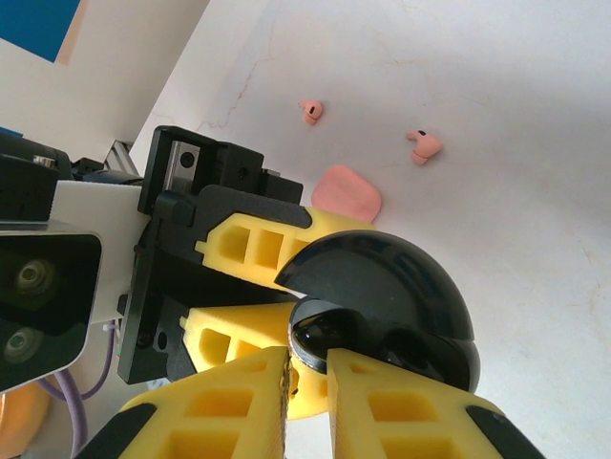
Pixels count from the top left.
- How far is the pink earbud seen at 310,111 from me, looking through this camera? In cm, please. Number only.
= 34.7
- What's the distance to point 270,228 from the camera position? In cm, please. Number only.
= 11.2
- closer to camera: point 511,22 or point 37,355?
= point 37,355
